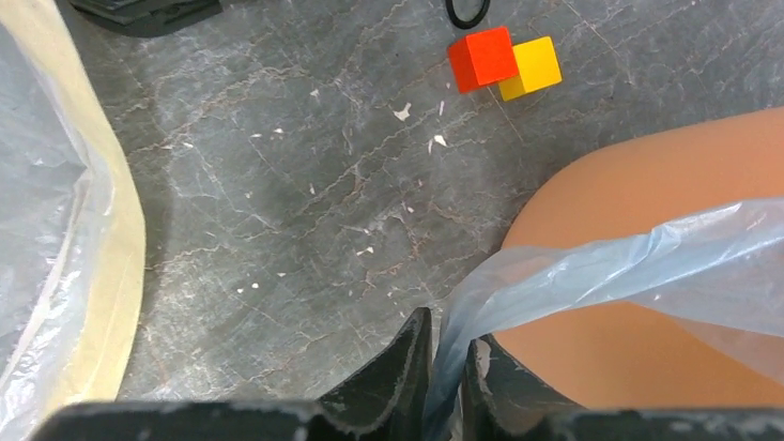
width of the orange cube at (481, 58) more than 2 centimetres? Yes
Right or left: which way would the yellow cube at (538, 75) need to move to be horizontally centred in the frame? left
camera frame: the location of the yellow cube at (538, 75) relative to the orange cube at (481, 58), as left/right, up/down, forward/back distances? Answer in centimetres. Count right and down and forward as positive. [3.2, 0.4, 1.3]
